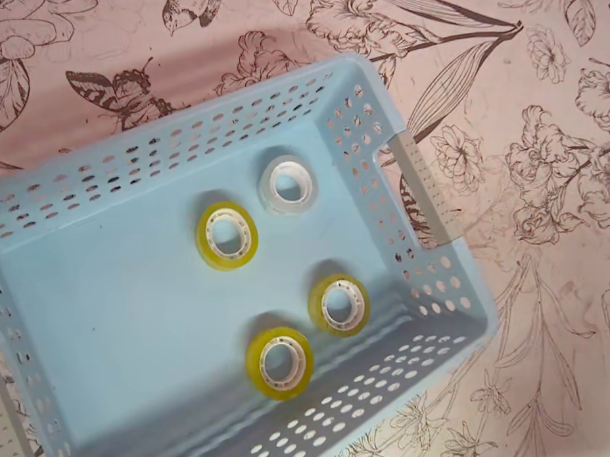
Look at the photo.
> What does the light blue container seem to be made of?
Plastic
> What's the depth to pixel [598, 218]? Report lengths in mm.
471
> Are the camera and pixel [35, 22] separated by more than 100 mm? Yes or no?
Yes.
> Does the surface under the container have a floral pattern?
Yes
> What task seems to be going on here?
Sorting or collecting tape rolls
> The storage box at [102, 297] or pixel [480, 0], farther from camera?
pixel [480, 0]
